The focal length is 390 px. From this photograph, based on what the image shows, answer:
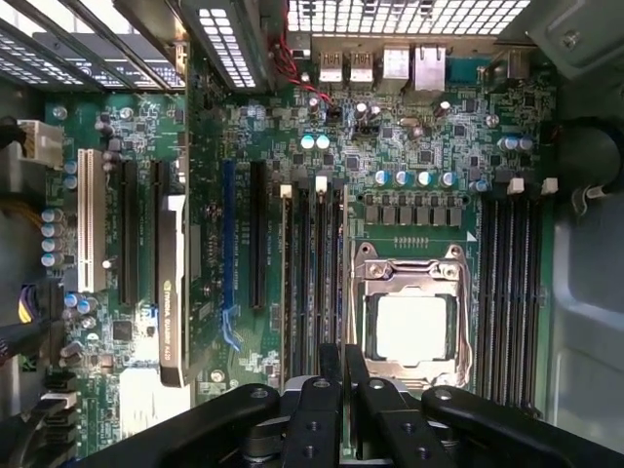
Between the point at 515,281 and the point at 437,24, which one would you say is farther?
the point at 515,281

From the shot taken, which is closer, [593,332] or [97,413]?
[593,332]

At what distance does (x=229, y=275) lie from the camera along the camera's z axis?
0.796ft

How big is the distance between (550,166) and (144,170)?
0.26 m

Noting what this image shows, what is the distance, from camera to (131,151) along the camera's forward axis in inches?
9.44

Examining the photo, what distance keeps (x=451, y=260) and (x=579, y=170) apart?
88 millimetres

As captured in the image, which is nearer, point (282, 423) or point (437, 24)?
point (282, 423)

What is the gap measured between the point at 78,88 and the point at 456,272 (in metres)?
0.26

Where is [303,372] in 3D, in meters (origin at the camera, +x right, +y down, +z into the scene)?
(-0.005, 0.084, 0.241)

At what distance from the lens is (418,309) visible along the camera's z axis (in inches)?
9.32

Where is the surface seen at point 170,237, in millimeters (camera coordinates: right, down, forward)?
(-64, 0, 173)

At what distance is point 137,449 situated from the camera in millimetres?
76

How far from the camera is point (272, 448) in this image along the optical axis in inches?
3.77

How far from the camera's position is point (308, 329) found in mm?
240

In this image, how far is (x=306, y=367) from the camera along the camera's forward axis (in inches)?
9.47

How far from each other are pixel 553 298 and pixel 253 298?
0.19m

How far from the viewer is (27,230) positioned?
233 mm
